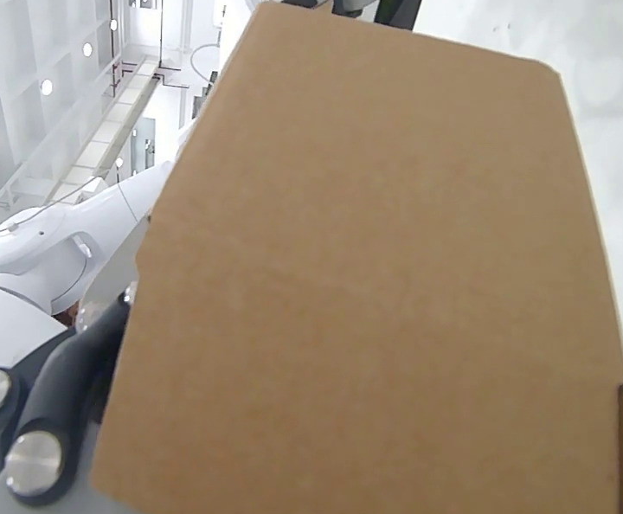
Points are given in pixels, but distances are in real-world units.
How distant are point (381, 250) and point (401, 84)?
41mm

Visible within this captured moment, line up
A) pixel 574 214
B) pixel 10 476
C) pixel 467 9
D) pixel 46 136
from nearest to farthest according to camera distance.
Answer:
pixel 10 476 < pixel 574 214 < pixel 467 9 < pixel 46 136

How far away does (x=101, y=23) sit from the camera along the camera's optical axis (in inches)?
231.38

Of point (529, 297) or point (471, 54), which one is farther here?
point (471, 54)

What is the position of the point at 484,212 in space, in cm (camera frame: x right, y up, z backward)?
(2.8, 0.8, -7.5)

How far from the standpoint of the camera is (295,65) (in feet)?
0.269

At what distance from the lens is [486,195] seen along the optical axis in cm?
7.6

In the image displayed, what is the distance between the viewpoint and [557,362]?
0.223 feet

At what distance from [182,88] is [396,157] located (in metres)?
7.033

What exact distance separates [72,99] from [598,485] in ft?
23.756

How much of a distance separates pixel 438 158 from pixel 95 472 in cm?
7.3

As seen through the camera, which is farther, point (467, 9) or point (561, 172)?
point (467, 9)

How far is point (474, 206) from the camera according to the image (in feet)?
0.245

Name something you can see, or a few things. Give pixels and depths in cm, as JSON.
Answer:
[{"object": "carton", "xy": [360, 277], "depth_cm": 6.4}]

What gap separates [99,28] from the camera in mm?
5896

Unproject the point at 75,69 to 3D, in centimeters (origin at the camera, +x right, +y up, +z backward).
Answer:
(-377.2, 299.1, -558.4)

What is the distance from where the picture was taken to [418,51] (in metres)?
0.092

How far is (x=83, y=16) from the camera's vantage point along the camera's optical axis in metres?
5.420
